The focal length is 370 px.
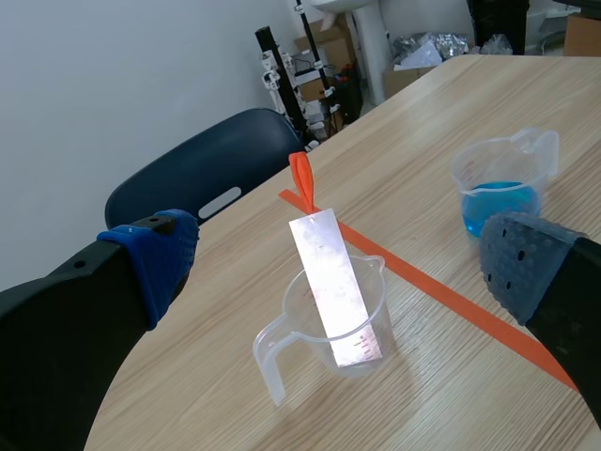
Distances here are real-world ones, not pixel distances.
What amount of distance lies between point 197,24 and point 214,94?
277 mm

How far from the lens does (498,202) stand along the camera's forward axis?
36.8cm

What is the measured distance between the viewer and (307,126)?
2.215 metres

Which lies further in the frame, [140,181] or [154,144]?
[154,144]

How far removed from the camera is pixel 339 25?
7.761 ft

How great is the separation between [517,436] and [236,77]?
178.9 cm

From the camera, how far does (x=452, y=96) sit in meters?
0.689

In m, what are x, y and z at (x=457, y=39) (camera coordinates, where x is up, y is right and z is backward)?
(1.107, 0.886, -2.104)

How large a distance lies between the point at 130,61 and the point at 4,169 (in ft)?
1.818

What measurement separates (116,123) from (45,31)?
292 millimetres

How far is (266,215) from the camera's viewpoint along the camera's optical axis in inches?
23.90

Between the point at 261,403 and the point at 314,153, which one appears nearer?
the point at 261,403

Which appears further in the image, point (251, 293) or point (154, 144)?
point (154, 144)

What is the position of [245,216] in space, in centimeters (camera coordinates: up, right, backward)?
(2.6, -9.8, -62.5)

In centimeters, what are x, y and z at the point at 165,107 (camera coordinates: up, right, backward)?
(46.4, -51.4, -136.8)

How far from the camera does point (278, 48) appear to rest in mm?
1868

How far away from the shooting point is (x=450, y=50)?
213.1 centimetres

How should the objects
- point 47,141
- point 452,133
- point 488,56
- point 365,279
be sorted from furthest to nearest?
point 47,141 → point 488,56 → point 452,133 → point 365,279

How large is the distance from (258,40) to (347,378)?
1.841 m

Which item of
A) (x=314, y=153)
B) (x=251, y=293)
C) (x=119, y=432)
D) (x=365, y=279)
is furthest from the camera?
(x=314, y=153)

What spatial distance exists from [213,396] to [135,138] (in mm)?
1108

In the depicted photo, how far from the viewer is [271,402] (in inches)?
14.10

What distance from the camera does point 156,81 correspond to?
1333 mm
